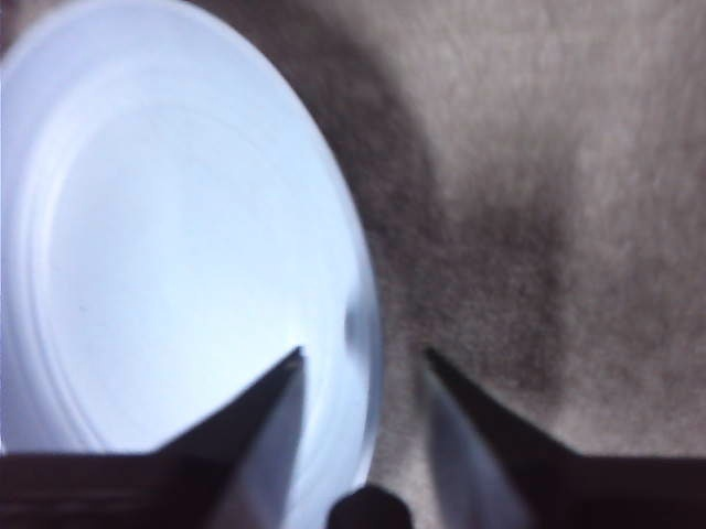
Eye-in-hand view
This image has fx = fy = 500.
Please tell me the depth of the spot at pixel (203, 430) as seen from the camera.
~8.7cm

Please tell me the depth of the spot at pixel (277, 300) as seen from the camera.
~15.7cm

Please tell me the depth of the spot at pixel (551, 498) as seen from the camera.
~6.2cm

